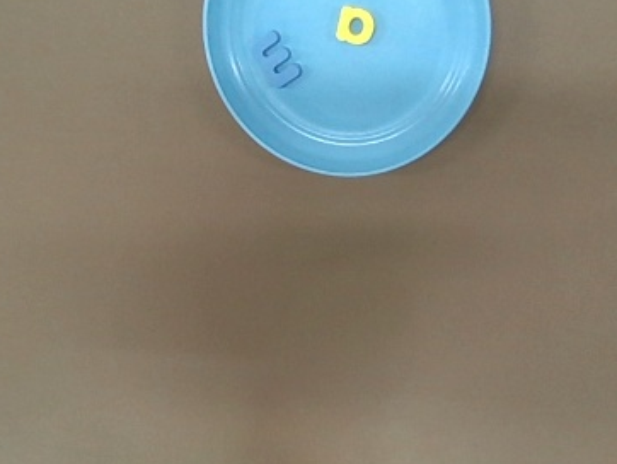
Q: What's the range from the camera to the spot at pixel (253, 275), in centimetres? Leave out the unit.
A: 56.3
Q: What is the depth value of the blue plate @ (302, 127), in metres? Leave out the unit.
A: 0.498
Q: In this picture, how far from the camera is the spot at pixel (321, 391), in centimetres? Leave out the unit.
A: 60.0
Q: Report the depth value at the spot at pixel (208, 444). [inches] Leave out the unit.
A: 25.3
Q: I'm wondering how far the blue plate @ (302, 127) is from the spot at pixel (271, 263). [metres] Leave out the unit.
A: 0.123
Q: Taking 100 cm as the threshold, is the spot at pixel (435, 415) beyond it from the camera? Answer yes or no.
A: No.
